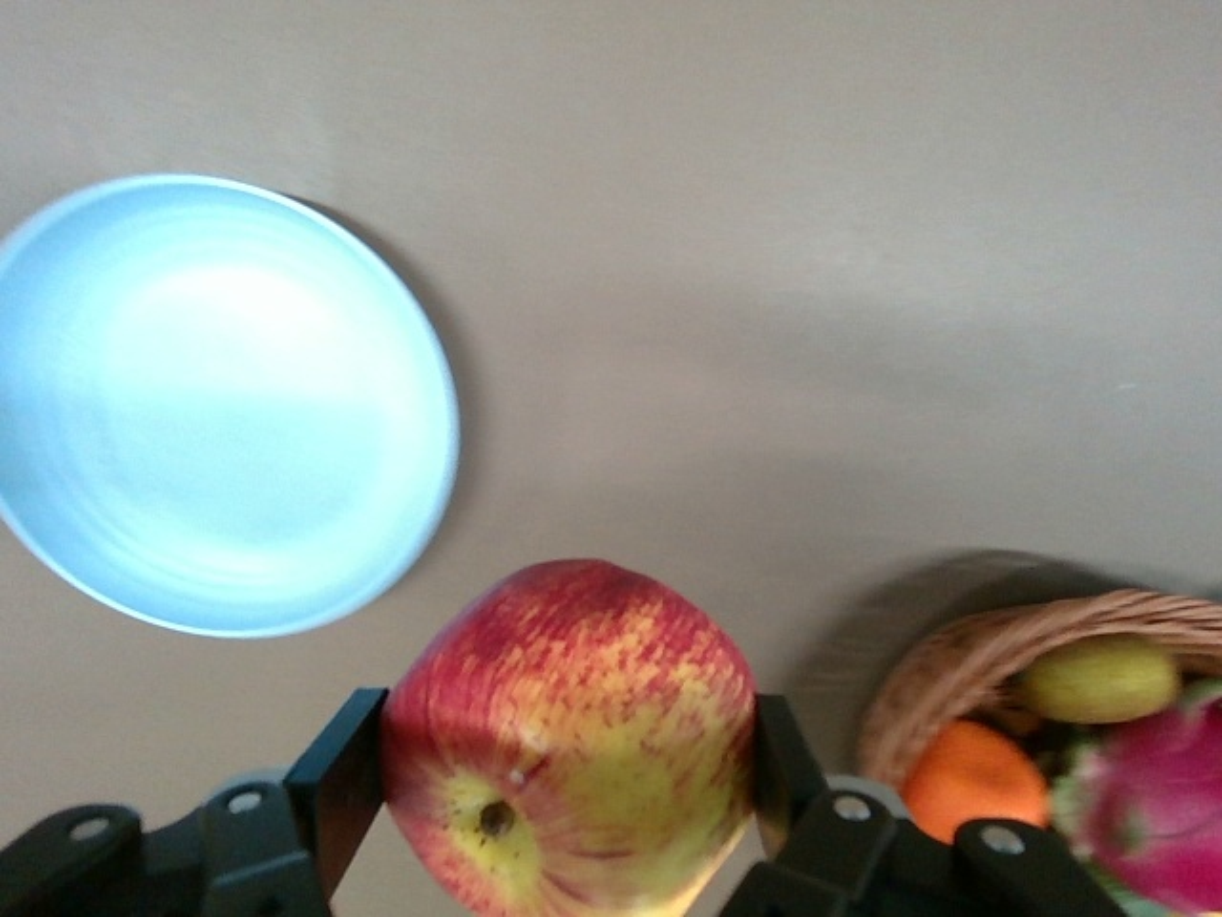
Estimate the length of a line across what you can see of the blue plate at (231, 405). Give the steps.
Physical span: about 19.8 cm
Edge pixels: (229, 182), (229, 635)
Apparent span = 635 - 182 = 453 px
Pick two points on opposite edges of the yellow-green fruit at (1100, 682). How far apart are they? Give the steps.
Physical span: about 4.3 cm
Edge pixels: (1100, 637), (1100, 723)
Apparent span = 723 - 637 = 86 px
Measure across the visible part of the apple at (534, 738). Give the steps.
Physical span: about 6.8 cm
Edge pixels: (380, 738), (751, 738)
Apparent span = 751 - 380 = 371 px
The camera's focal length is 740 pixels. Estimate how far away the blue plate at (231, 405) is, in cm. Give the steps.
Distance from the camera = focal length * physical span / apparent span = 740 * 19.8 / 453 = 32.3 cm
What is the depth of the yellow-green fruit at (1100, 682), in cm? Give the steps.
Distance from the camera = focal length * physical span / apparent span = 740 * 4.3 / 86 = 37.0 cm
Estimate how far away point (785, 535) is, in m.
0.381
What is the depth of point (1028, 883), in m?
0.092
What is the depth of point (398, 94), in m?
0.307
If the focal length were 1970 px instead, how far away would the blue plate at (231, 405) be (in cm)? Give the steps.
Distance from the camera = focal length * physical span / apparent span = 1970 * 19.8 / 453 = 86.1 cm
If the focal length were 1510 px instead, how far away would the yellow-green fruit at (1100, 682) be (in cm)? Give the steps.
Distance from the camera = focal length * physical span / apparent span = 1510 * 4.3 / 86 = 75.5 cm
